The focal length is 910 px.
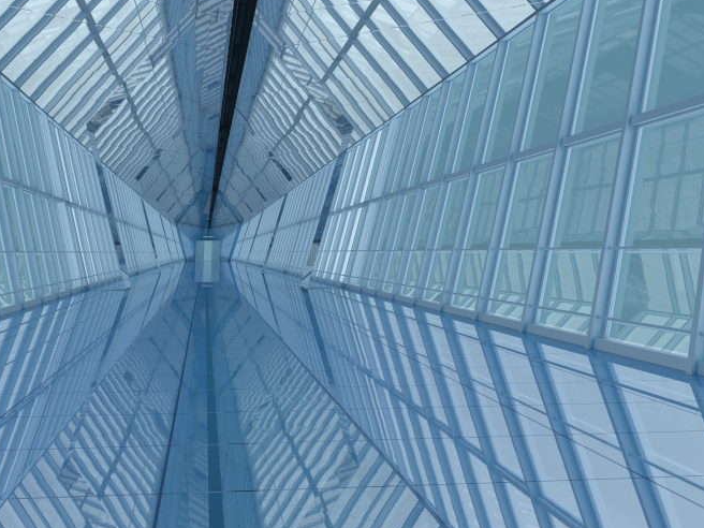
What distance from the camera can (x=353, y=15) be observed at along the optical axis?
11510mm

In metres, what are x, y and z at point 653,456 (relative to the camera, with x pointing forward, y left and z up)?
(4.84, -1.39, -0.83)

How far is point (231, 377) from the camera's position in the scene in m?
7.67

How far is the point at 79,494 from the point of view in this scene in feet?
13.5

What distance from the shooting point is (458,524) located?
3709 mm

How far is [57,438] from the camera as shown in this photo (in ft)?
17.2

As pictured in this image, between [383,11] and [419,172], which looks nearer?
[383,11]

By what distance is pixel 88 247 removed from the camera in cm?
2508

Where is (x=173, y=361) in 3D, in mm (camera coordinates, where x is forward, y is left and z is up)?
(8760, 1584, -806)

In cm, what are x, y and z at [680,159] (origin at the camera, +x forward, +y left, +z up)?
(3522, -1231, 382)

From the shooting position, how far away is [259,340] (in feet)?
35.1

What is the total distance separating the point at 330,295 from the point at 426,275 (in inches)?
163

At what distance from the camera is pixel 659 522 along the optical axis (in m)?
3.75

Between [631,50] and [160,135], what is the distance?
2030cm

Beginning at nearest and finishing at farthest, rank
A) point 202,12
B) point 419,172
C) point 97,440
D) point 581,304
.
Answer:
point 97,440
point 202,12
point 581,304
point 419,172

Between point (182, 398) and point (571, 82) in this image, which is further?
point (571, 82)

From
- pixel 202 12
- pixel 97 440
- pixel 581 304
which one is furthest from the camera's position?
pixel 581 304

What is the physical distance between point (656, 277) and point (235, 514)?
31210mm

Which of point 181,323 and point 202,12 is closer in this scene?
point 202,12

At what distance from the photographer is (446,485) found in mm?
4267

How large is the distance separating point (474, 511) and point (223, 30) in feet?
27.7

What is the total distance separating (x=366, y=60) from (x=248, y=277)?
73.6 feet

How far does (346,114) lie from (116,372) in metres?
15.4
